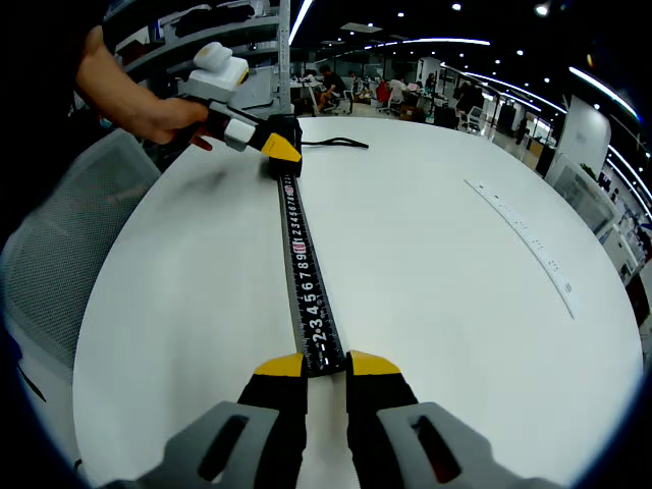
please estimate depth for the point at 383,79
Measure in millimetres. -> around 4065 millimetres
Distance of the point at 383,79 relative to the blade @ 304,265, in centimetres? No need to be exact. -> around 600 centimetres
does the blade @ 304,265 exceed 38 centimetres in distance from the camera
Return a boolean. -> false
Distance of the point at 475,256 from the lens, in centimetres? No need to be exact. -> around 20 centimetres
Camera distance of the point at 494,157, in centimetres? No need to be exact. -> around 49 centimetres
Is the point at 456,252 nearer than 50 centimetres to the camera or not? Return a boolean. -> true
